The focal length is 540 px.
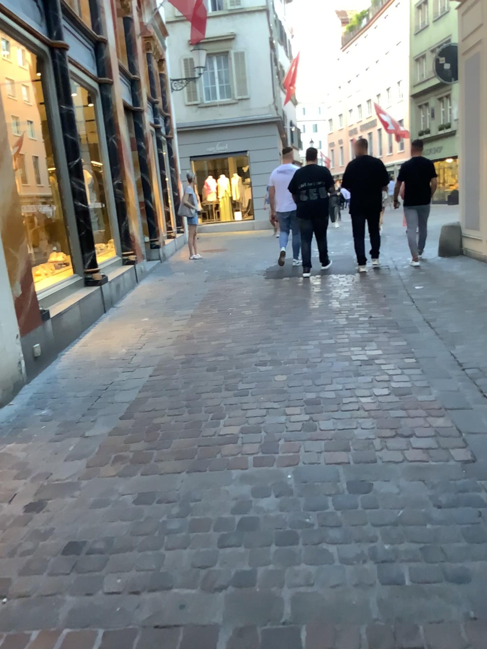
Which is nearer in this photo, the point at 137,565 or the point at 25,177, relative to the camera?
the point at 137,565

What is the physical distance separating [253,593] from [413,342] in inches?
110

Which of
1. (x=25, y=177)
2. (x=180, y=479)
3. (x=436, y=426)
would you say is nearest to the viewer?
(x=180, y=479)

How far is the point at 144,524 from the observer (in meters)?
2.15

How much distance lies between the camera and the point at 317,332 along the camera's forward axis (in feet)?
15.1

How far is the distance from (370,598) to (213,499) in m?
0.81

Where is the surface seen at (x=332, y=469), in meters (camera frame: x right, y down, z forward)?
(0.40, 0.68, 2.41)

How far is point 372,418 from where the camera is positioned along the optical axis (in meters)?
2.88

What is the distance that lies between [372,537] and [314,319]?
316cm

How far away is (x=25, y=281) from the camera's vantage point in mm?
4129

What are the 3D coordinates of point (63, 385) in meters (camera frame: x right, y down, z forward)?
(-1.33, 0.50, 3.98)

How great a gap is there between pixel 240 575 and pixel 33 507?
43.1 inches

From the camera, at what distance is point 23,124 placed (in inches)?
175

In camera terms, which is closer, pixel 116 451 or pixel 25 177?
pixel 116 451

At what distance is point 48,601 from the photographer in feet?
5.90

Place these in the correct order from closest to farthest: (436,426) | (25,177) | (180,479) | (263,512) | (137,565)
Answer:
(137,565), (263,512), (180,479), (436,426), (25,177)

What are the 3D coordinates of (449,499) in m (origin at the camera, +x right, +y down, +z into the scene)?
(0.81, 0.71, 2.11)

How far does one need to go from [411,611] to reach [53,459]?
1.94 metres

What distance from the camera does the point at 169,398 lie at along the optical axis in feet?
11.5

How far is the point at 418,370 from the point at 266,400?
1.05 meters

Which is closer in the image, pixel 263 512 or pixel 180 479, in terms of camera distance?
pixel 263 512

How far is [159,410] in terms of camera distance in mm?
3307

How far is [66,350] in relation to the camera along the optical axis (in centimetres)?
495
